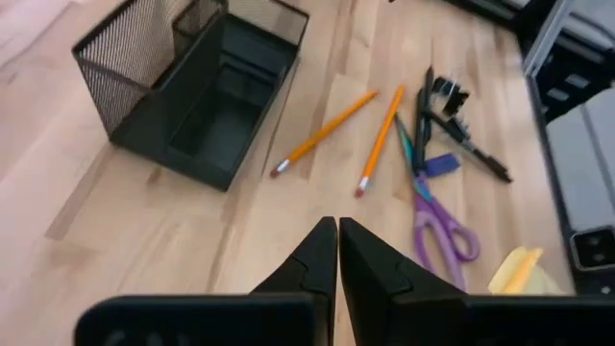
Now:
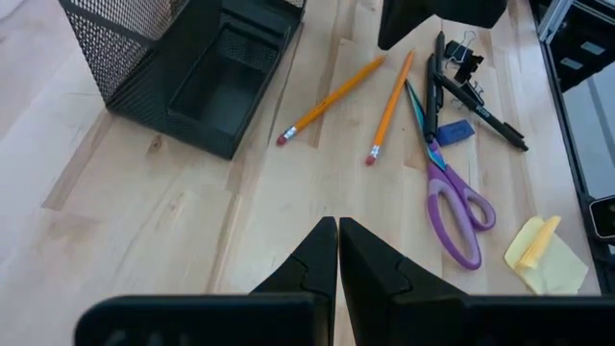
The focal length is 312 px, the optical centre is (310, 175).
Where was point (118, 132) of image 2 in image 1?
[120, 164]
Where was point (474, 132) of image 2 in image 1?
[460, 164]
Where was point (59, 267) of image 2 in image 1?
[57, 296]
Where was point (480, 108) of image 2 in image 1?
[466, 141]
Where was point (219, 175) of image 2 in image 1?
[214, 206]
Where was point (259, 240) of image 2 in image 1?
[250, 270]
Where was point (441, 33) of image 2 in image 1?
[431, 68]
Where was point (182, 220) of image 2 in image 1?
[177, 250]
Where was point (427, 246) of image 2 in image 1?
hidden
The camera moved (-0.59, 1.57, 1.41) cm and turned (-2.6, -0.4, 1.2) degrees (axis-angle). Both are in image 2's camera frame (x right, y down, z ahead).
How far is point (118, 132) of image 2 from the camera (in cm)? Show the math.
Match in image 1: (120, 164)
Lens distortion: small
With the camera's turn undone = (120, 164) rotated by (2.6, 0.4, -1.2) degrees = (122, 154)
Shift in y = 154 - 132 = 22 px
Pixels from centre = 154 - 175 = -21 px
Depth = (focal length * move down - pixels from centre * move ahead) / shift = (312 * 1.57 - (-21) * 1.41) / 22 = (489.84 - (-29.61)) / 22 = 519.45 / 22 = 23.6 cm
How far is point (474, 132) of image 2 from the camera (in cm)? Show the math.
Match in image 1: (460, 164)
Lens distortion: small
With the camera's turn undone = (460, 164) rotated by (2.6, 0.4, -1.2) degrees = (463, 147)
Shift in y = 147 - 132 = 15 px
Pixels from centre = 147 - 175 = -28 px
Depth = (focal length * move down - pixels from centre * move ahead) / shift = (312 * 1.57 - (-28) * 1.41) / 15 = (489.84 - (-39.48)) / 15 = 529.32 / 15 = 35.3 cm
